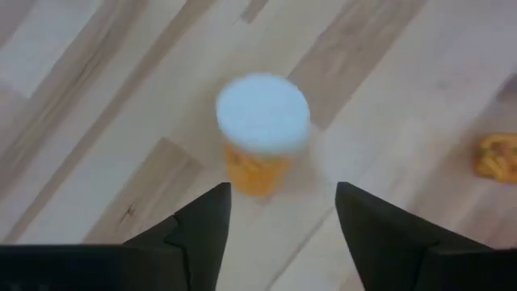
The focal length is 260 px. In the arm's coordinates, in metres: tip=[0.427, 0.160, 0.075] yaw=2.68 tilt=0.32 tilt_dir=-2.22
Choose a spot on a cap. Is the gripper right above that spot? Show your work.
Cap: at (262, 114)
Spot straight below the gripper: (272, 174)
Offset right in the picture ≈ -0.008 m
Offset up in the picture ≈ 0.034 m
Picture right, in the arm's axes = (cos(yaw), sin(yaw)) = (cos(2.68), sin(2.68)) = (-0.895, 0.445)
Picture up, in the arm's axes = (-sin(yaw), cos(yaw)) = (-0.445, -0.895)
Move = offset right * picture right + offset up * picture up = -0.008 * (-0.895, 0.445) + 0.034 * (-0.445, -0.895) = (-0.008, -0.034) m
New position = tip + move = (0.427, 0.160) + (-0.008, -0.034) = (0.419, 0.126) m
Length of the move = sqrt((-0.008)^2 + (-0.034)^2) = 0.035 m
Lined up (within 0.02 m)? 0.035 >= 0.02, so no
